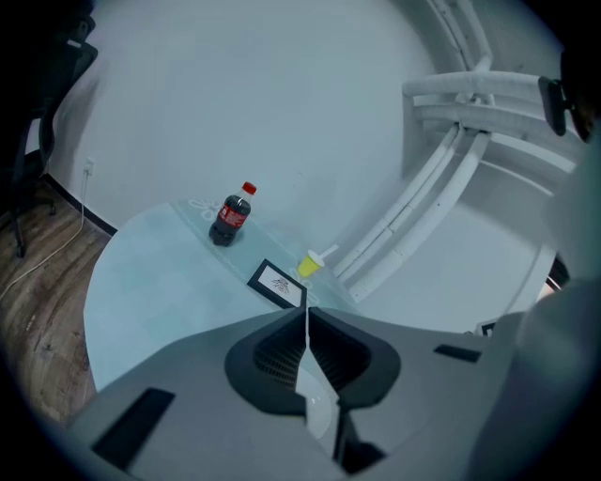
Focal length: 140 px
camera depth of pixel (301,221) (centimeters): 90.5
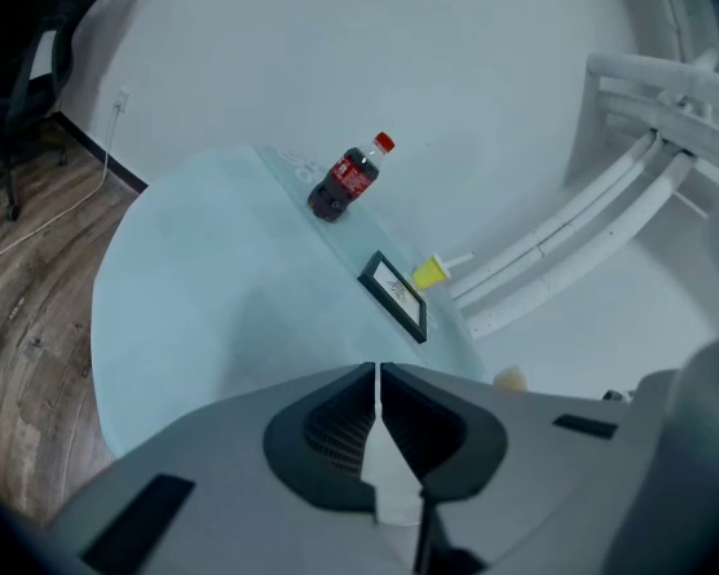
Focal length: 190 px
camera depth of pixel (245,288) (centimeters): 15.1
